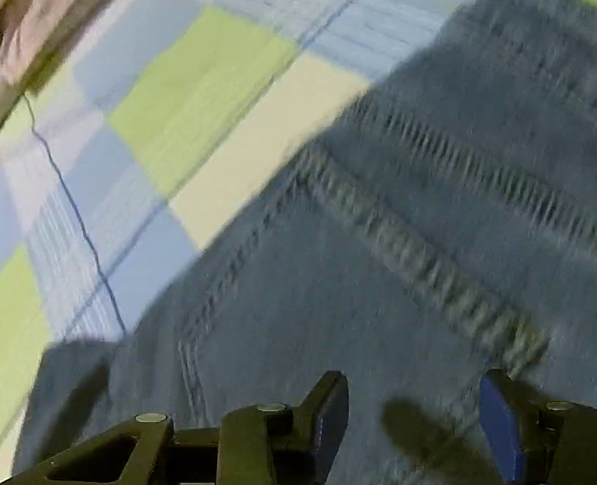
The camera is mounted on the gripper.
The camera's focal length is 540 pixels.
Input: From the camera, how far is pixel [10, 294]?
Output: 44 cm.
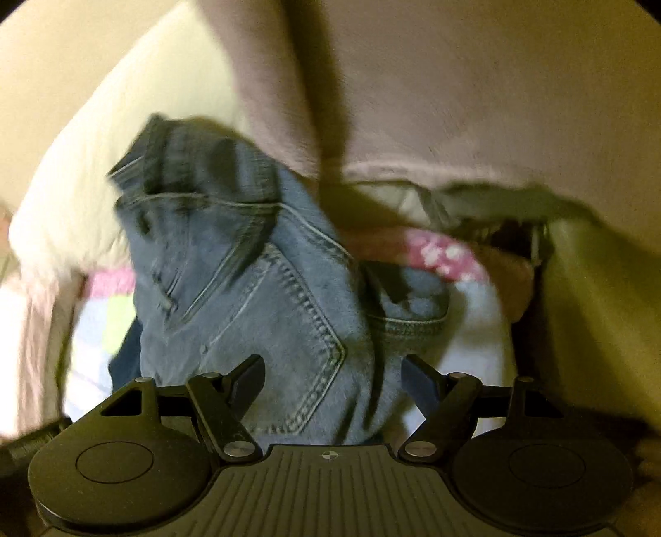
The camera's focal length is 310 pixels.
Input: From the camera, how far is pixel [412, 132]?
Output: 16 cm.
